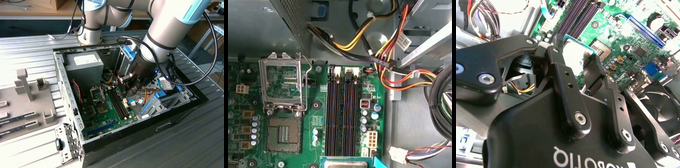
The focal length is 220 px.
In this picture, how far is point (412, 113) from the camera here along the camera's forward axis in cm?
26.6

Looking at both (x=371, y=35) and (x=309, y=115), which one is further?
(x=371, y=35)

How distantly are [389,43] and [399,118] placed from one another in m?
0.095

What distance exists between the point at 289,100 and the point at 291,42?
7.7 centimetres

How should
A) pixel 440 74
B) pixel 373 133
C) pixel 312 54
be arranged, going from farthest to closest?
pixel 312 54, pixel 373 133, pixel 440 74

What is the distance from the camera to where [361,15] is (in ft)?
0.918

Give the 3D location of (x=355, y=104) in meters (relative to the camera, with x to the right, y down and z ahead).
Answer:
(0.018, 0.024, 0.252)

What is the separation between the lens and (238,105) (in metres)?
0.257

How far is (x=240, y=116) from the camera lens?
25.6 cm

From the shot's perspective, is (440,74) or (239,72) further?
(239,72)

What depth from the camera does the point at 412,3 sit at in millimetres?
222

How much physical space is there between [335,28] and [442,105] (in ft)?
0.510

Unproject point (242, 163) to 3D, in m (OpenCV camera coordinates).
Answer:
(-0.119, 0.096, 0.250)

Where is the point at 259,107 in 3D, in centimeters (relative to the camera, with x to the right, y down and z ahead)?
(-9.7, 2.8, 25.6)

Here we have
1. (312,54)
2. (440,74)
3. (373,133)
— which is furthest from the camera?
(312,54)

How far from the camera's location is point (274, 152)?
251 mm

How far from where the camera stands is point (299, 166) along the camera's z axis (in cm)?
24.9

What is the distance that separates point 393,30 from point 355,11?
53 mm

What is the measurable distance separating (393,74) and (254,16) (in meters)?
0.169

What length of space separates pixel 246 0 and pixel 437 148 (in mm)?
222

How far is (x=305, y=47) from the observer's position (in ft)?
0.772

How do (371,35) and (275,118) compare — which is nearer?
(275,118)

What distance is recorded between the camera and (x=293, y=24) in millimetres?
182
